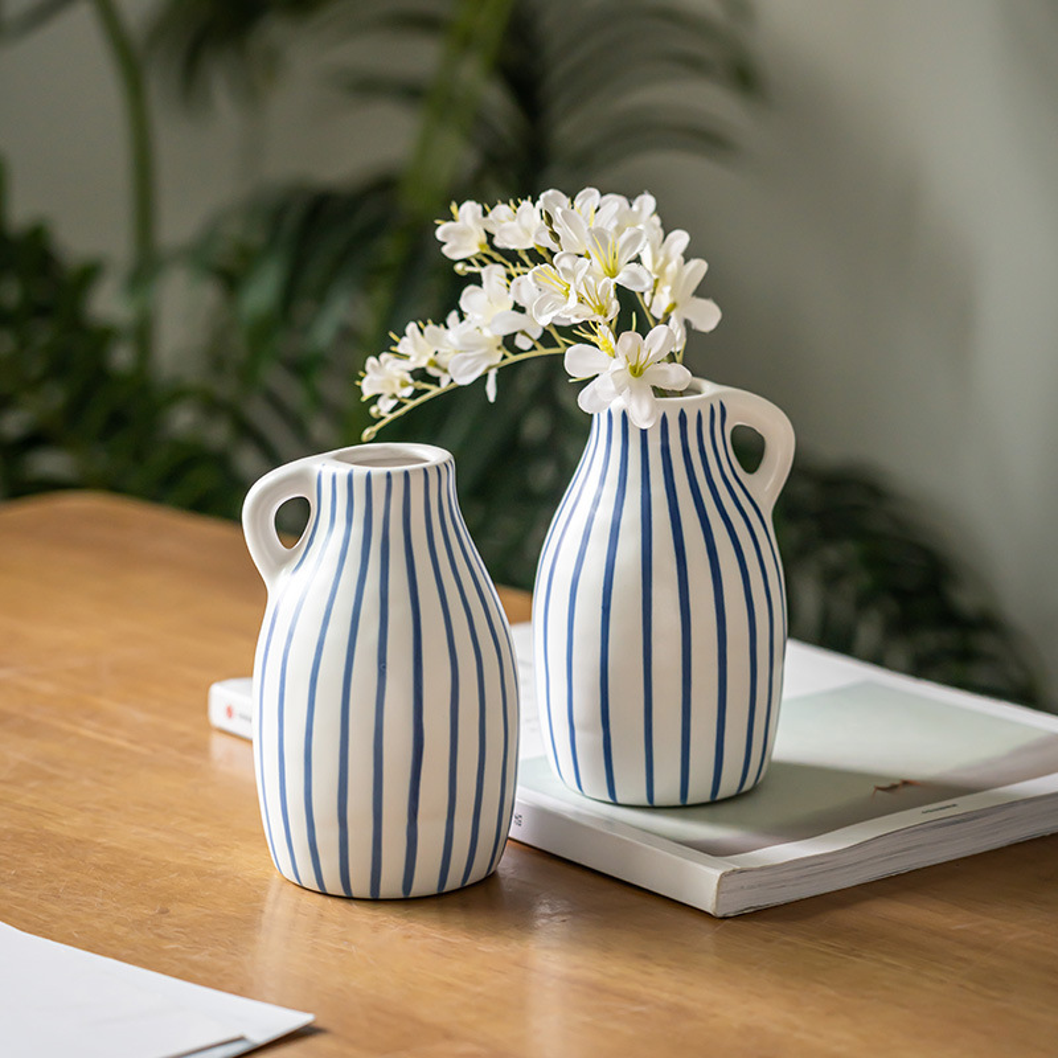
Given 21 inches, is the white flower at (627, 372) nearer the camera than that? No.
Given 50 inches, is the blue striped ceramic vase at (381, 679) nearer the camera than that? Yes.
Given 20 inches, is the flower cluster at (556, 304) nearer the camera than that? No.
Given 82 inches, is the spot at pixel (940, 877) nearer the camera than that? Yes.
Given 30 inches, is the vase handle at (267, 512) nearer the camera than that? No.
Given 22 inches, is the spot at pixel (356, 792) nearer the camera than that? No.
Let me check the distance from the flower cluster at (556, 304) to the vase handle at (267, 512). 5.7 inches.
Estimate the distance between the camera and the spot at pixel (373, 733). 36.7 inches.
